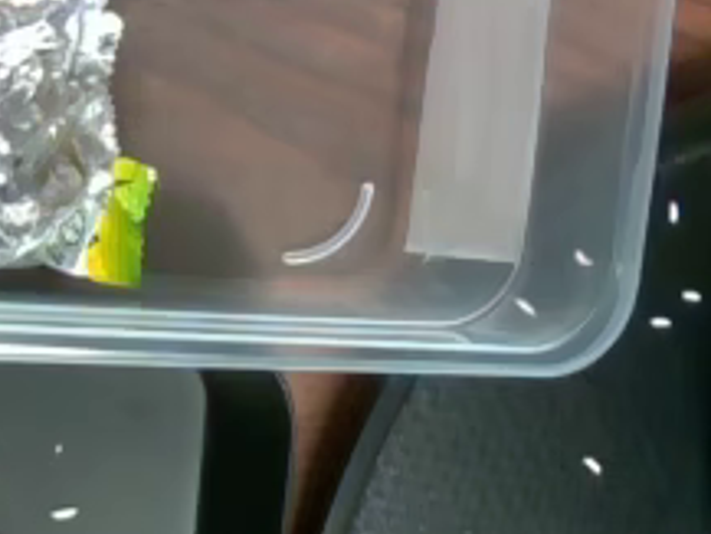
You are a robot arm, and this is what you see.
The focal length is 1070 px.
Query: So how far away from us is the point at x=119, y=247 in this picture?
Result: 9.0 inches
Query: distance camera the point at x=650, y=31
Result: 8.1 inches
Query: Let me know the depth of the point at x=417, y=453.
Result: 11.6 inches
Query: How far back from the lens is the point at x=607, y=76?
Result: 8.3 inches
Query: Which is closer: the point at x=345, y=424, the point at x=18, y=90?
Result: the point at x=18, y=90
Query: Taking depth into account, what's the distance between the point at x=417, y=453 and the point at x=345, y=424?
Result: 0.9 inches
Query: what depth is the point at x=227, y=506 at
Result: 10.6 inches
